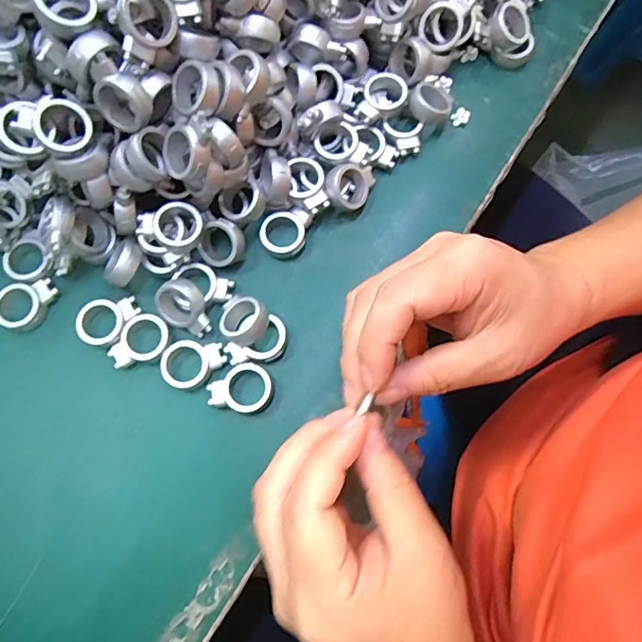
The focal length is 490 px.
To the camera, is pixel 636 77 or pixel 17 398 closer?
pixel 17 398

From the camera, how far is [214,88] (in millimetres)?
241

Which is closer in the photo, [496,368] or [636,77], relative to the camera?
[496,368]

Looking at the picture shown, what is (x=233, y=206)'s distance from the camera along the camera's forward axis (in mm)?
283

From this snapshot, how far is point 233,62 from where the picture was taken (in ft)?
0.812

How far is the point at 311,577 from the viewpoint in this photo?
0.559ft

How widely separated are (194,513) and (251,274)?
0.439 ft

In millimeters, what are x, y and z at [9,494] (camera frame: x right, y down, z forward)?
(-163, 91, 256)

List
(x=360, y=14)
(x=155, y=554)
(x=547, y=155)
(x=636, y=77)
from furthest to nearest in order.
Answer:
(x=636, y=77) → (x=547, y=155) → (x=360, y=14) → (x=155, y=554)

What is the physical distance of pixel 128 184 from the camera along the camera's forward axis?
25.1 cm

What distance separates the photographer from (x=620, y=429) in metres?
0.226

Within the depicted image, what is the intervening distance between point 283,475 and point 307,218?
152mm

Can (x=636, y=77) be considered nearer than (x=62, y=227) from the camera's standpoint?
No

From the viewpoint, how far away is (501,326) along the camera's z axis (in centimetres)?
20.8

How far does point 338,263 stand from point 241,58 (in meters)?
0.118

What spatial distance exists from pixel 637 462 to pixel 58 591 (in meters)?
0.279

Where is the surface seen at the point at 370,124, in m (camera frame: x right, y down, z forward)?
(0.030, -0.118, 0.292)

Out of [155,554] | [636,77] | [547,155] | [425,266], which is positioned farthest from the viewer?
[636,77]

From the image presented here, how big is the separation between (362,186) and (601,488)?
0.196 meters

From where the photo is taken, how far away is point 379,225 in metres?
0.293

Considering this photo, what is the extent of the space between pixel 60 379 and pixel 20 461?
1.85 inches

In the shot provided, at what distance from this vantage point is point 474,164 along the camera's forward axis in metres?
0.301

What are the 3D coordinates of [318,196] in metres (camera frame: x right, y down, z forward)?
(-0.001, -0.071, 0.278)
